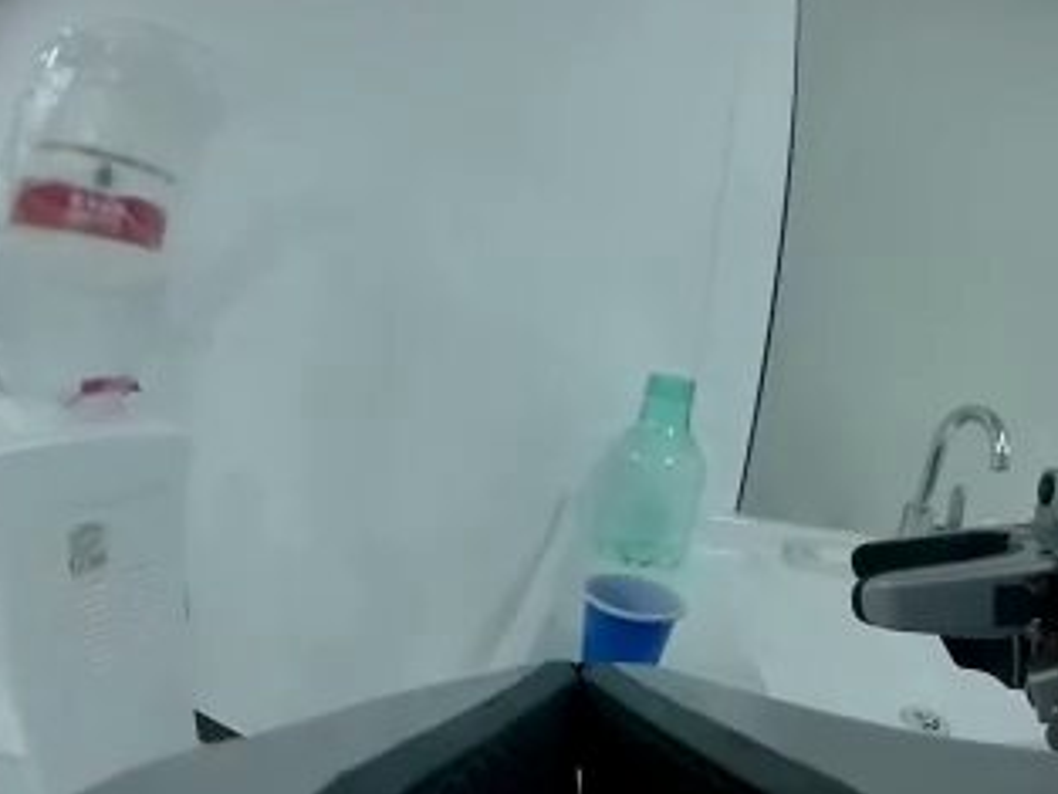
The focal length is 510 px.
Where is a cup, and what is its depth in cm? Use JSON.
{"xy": [630, 626], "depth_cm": 31.8}
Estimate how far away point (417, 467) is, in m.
0.831
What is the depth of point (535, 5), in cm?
77.0
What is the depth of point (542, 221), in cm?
78.1
